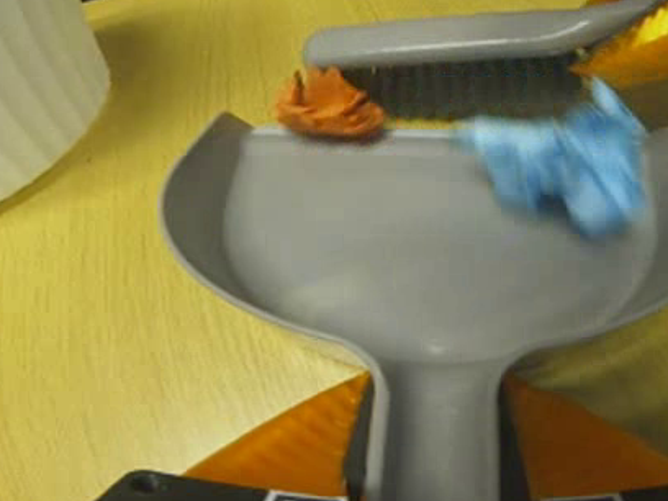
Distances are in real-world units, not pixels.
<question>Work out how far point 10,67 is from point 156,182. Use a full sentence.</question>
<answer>Measured in 3D, the distance from point 10,67 to point 156,182 is 10.1cm.</answer>
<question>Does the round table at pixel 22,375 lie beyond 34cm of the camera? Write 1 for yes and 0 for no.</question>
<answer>0</answer>
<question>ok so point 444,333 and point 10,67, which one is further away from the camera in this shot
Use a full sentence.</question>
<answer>From the camera's viewpoint, the farther of point 444,333 and point 10,67 is point 10,67.</answer>
